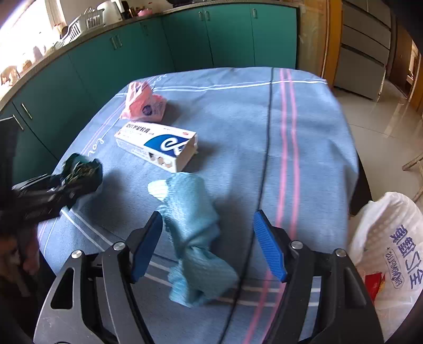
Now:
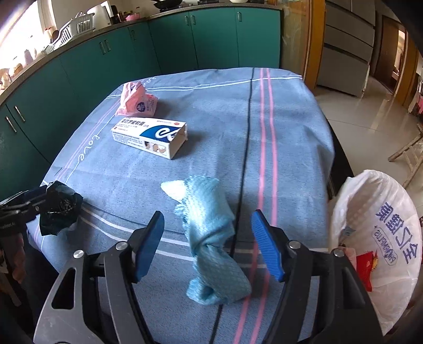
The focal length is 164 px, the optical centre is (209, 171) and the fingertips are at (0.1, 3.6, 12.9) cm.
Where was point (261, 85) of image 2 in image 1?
[282, 88]
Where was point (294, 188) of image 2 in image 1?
[315, 220]
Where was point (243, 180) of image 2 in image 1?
[259, 207]
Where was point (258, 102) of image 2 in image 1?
[279, 109]
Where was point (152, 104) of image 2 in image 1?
[160, 107]
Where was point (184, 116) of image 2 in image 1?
[196, 122]
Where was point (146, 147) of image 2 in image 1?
[151, 159]
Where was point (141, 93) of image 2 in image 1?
[148, 95]
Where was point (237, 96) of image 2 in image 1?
[256, 100]
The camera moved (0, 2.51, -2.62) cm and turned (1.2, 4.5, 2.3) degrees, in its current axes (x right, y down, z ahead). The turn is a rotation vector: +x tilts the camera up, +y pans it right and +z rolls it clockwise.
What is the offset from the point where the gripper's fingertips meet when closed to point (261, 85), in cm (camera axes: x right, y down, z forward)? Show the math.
In image 1: (282, 88)
Lens distortion: too large to triangulate
Depth by eye ≈ 26.0 cm
Right of the camera ≈ 9.7 cm
Down from the camera ≈ -16.0 cm
From the fingertips = (right, down, depth) - fingertips = (9.7, -16.0, 26.0) - (0.1, 3.6, 12.9) = (9.6, -19.6, 13.1) cm
Would the fingertips close on that exact spot? no
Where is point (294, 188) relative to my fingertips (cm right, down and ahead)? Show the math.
In image 1: (315, 220)
Lens distortion: too large to triangulate
Depth by eye ≈ 15.4 cm
Right of the camera ≈ 8.9 cm
Down from the camera ≈ 1.8 cm
From the fingertips = (right, down, depth) - fingertips = (8.9, 1.8, 15.4) - (0.1, 3.6, 12.9) = (8.8, -1.8, 2.5) cm
Would the fingertips close on that exact spot? no
